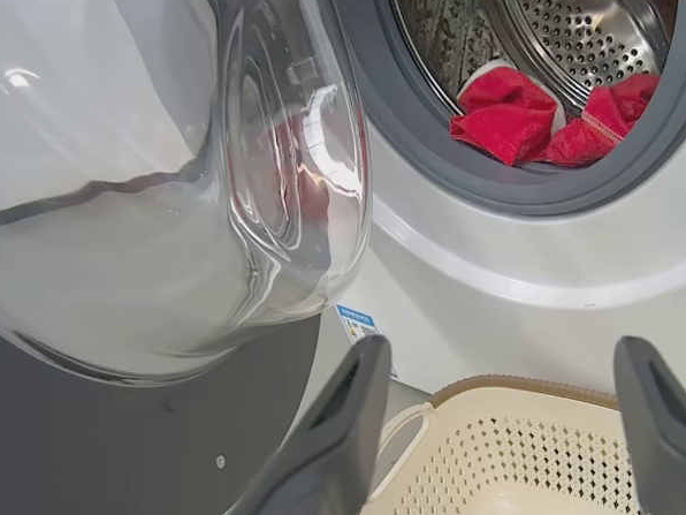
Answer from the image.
the surface at (14, 477) camera distance - 24.5 centimetres.
further back: the surface at (44, 439) or the surface at (569, 349) - The surface at (569, 349).
the surface at (492, 269) camera distance - 51.4 centimetres.
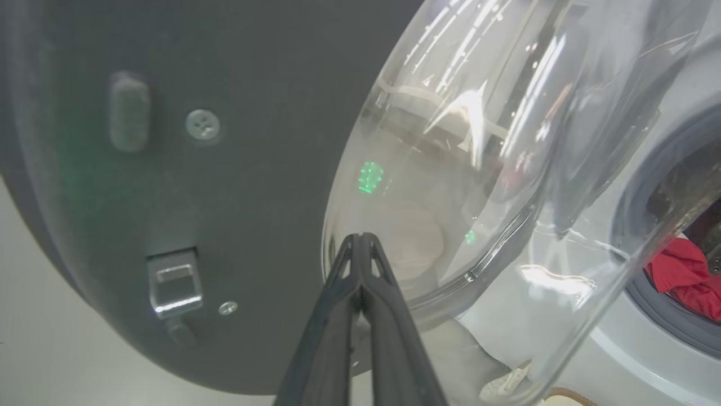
the surface at (628, 390) camera distance - 41.0 centimetres.
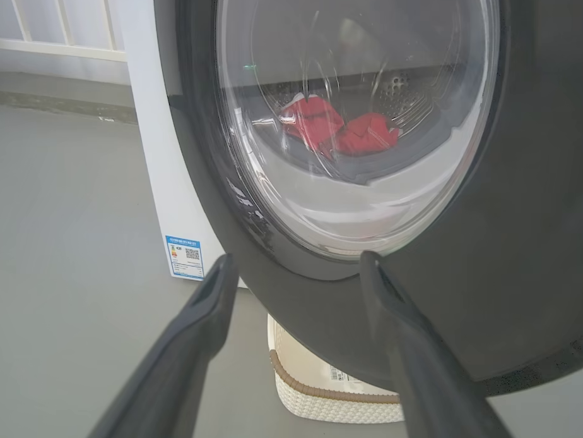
the surface at (103, 127) camera distance - 129.0 centimetres.
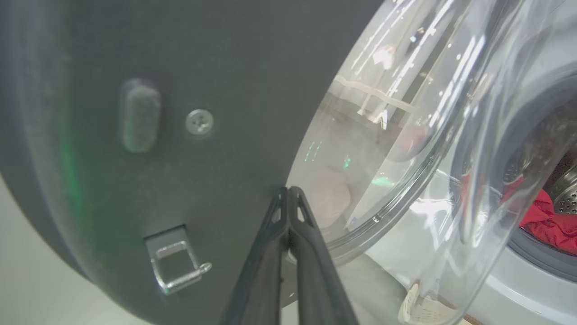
the surface at (522, 307) camera distance - 39.2 centimetres.
